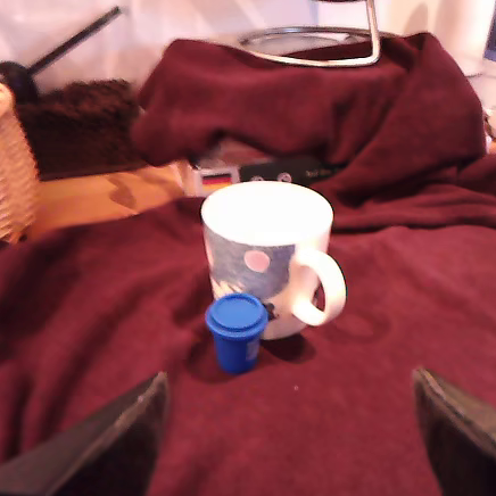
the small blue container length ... 4.6 cm.
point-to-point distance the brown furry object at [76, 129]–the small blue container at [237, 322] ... 34.0 cm.
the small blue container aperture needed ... 3.0 cm.
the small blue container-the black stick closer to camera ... The small blue container.
